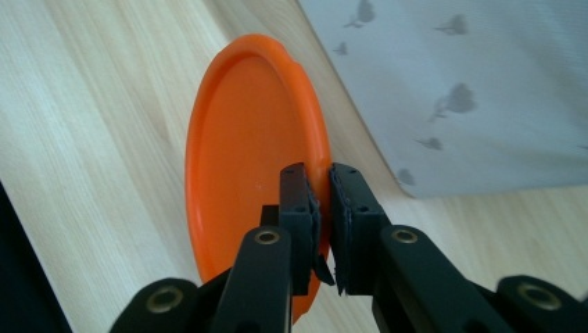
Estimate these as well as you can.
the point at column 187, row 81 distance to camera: 0.273 m
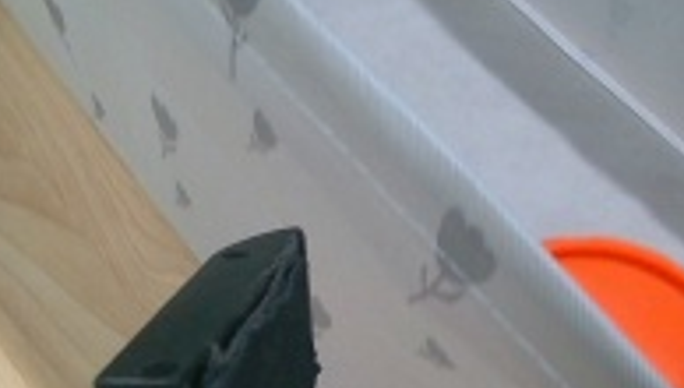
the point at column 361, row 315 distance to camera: 0.240 m
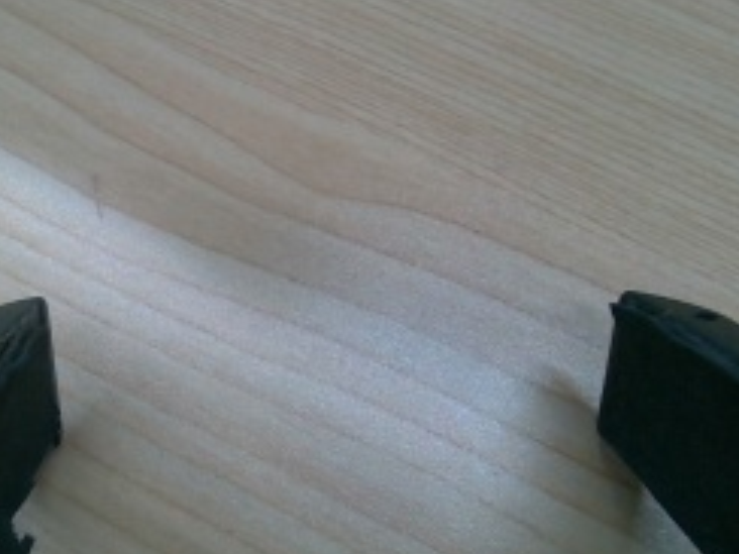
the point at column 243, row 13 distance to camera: 0.143 m
